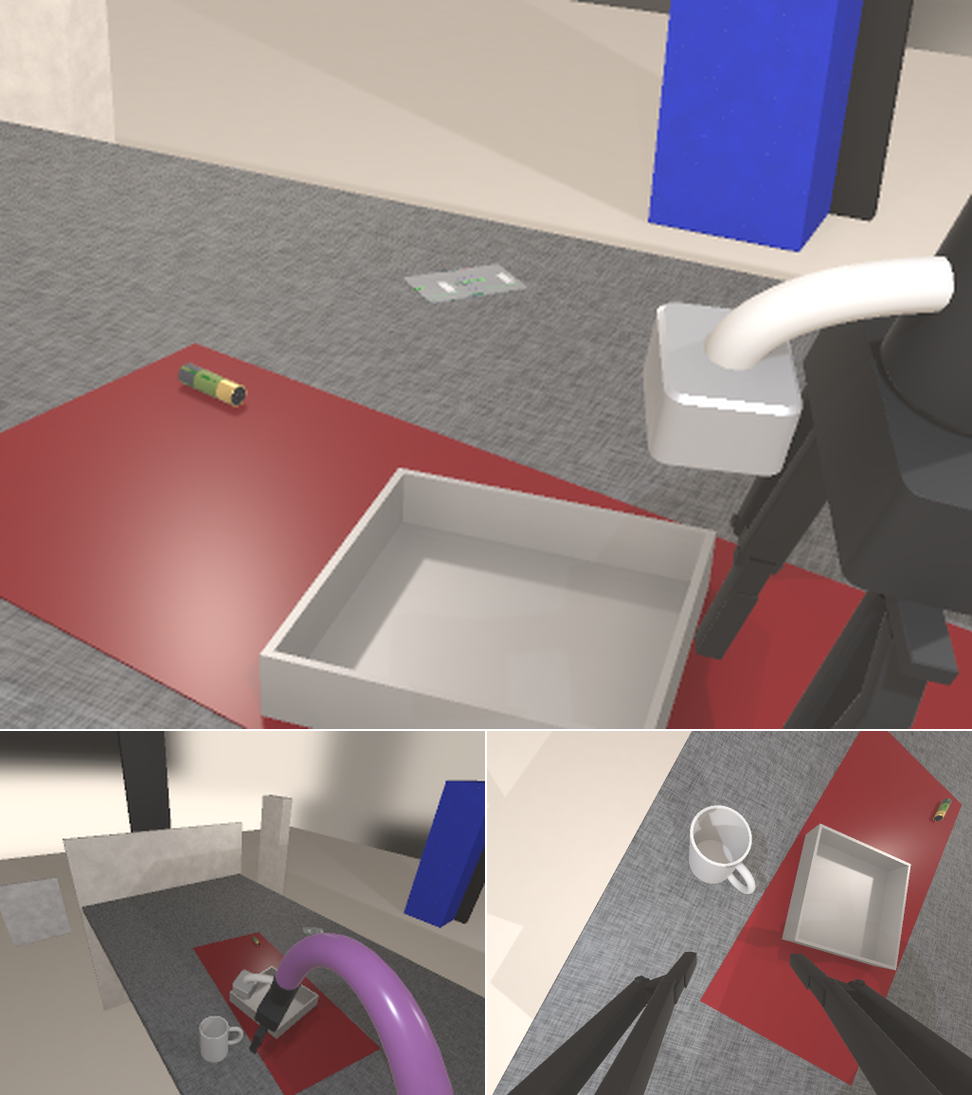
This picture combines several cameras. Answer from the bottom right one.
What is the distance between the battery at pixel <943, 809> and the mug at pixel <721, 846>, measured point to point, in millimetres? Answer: 467
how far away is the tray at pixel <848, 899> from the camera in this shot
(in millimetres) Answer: 319
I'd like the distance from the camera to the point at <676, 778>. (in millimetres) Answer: 272
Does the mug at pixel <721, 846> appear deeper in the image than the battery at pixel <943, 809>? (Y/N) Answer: N
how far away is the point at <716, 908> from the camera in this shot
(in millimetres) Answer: 270
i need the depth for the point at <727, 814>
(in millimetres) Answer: 208
